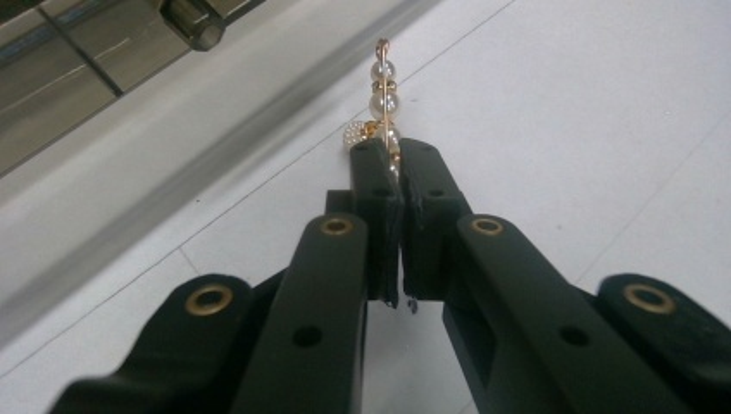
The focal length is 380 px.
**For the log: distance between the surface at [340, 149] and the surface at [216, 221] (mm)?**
47mm

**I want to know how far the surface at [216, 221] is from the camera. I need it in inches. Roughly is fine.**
5in

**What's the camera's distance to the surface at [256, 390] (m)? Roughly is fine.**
0.05m

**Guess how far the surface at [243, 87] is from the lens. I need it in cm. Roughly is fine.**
13cm

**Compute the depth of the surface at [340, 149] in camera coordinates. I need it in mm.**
129mm

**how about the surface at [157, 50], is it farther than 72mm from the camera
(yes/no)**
yes

